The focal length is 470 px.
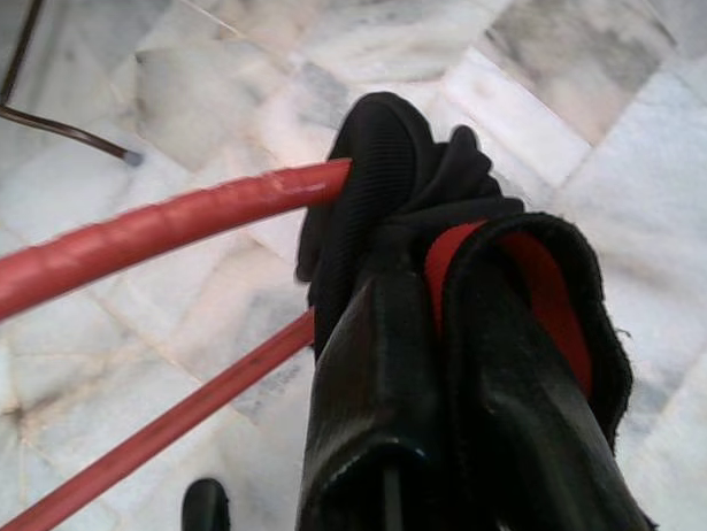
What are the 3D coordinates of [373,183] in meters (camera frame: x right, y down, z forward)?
(0.004, -0.019, 0.107)

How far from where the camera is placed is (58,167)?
0.894m

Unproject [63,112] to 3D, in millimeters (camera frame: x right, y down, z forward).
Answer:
(-585, -310, 923)

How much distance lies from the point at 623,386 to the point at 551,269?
22 millimetres

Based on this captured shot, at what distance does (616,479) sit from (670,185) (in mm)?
924

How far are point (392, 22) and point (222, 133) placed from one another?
0.417 meters

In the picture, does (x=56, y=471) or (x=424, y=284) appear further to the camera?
(x=56, y=471)

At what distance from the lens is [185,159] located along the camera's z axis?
87.5 cm

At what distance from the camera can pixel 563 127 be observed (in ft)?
2.791

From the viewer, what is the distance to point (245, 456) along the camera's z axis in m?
0.716

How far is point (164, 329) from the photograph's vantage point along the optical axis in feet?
2.572

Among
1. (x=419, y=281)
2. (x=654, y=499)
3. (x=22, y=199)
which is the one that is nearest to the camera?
(x=419, y=281)

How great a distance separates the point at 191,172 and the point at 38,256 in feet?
2.779

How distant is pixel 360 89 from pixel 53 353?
732 millimetres

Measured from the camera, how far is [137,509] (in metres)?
0.707

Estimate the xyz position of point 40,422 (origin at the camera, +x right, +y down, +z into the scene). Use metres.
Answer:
(-0.518, 0.260, 0.761)

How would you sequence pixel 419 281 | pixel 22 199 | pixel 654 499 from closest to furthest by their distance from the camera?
pixel 419 281
pixel 654 499
pixel 22 199

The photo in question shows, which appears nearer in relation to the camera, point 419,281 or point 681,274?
point 419,281

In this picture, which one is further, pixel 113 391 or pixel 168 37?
pixel 168 37

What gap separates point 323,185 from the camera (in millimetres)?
101

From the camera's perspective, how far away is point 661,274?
761mm

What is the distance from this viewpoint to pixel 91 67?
0.953m

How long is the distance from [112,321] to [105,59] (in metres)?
0.562
